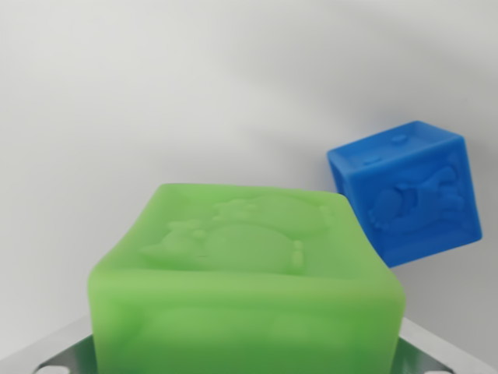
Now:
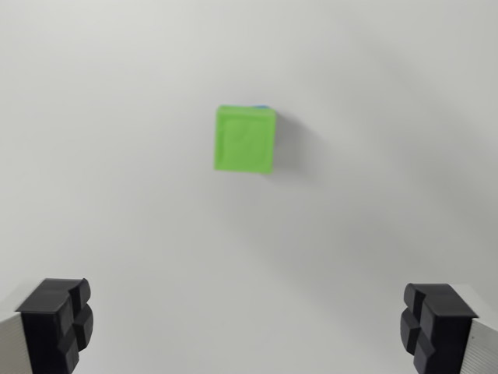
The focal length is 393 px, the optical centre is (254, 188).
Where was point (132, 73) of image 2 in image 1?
[141, 135]
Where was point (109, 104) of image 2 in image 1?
[113, 204]
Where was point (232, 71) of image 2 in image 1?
[333, 76]
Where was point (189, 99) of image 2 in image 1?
[260, 154]
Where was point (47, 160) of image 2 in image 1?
[31, 330]
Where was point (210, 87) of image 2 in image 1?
[296, 120]
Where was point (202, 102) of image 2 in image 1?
[286, 152]
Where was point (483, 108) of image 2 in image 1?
out of view
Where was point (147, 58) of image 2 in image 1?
[161, 99]
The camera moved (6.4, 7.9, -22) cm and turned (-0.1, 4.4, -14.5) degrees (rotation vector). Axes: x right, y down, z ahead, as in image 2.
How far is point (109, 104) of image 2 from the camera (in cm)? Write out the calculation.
Same point in image 1: (113, 204)
Lens distortion: small
With the camera's turn undone = (113, 204) rotated by (0.1, -4.4, 14.5) degrees = (79, 163)
Parallax in y = 163 - 104 = 59 px
Pixels from centre = 163 - 188 = -25 px
Depth = (focal length * move down - pixels from centre * move ahead) / parallax = (393 * 7.9 - (-25) * (-22)) / 59 = (3104.7 - 550) / 59 = 2554.7 / 59 = 43.3 cm
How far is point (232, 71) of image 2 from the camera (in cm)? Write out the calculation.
Same point in image 1: (333, 76)
Lens distortion: small
With the camera's turn undone = (333, 76) rotated by (0.1, -4.4, 14.5) degrees = (327, 96)
Parallax in x = 327 - 232 = 95 px
Pixels from centre = 327 - 254 = 73 px
Depth = (focal length * move right - pixels from centre * move ahead) / parallax = (393 * 6.4 - 73 * (-22)) / 95 = (2515.2 - (-1606)) / 95 = 4121.2 / 95 = 43.4 cm
